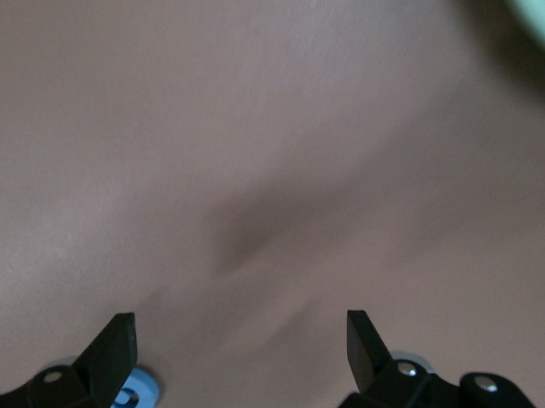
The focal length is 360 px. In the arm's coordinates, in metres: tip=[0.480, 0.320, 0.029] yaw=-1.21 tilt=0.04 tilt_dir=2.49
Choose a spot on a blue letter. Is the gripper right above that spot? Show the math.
Blue letter: pixel (132, 393)
Spot straight below the gripper: (246, 286)
Error right in the picture: about -0.066 m
Error up in the picture: about -0.063 m
Picture right, in the arm's axes = (cos(yaw), sin(yaw)) = (cos(-1.21), sin(-1.21)) = (0.353, -0.936)
Picture up, in the arm's axes = (-sin(yaw), cos(yaw)) = (0.936, 0.353)
Move = error right * picture right + error up * picture up = -0.066 * (0.353, -0.936) + (-0.063) * (0.936, 0.353) = (-0.082, 0.040) m
New position = tip + move = (0.480, 0.320) + (-0.082, 0.040) = (0.398, 0.360) m
Length of the move = sqrt((-0.082)^2 + 0.040^2) = 0.091 m
Lined up (within 0.02 m)? 0.091 >= 0.02, so no
